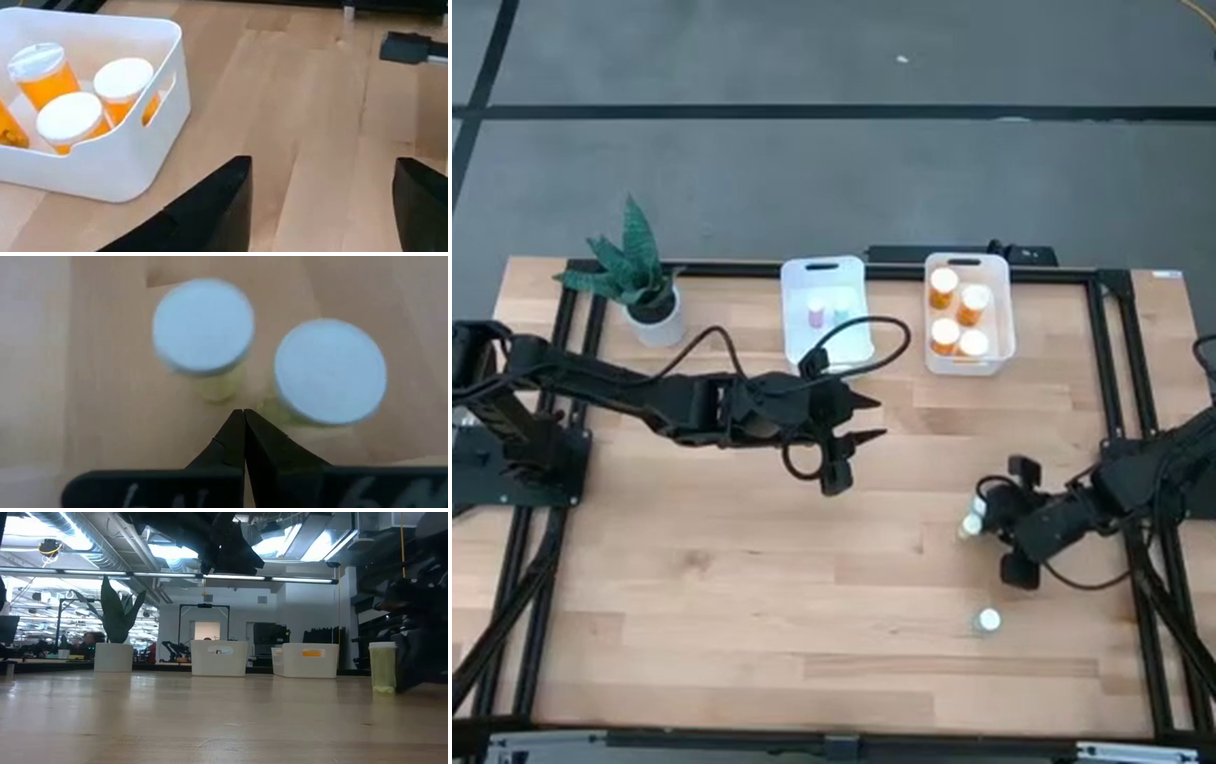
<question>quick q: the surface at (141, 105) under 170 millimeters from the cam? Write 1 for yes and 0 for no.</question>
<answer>0</answer>
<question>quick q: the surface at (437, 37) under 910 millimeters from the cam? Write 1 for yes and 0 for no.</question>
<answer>1</answer>
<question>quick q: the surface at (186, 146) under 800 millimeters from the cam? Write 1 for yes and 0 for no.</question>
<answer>1</answer>
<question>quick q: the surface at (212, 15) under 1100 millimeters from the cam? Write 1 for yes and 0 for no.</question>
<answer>1</answer>
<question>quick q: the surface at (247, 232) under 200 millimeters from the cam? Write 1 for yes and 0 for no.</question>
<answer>1</answer>
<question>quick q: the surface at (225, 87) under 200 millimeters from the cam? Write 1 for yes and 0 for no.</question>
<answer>0</answer>
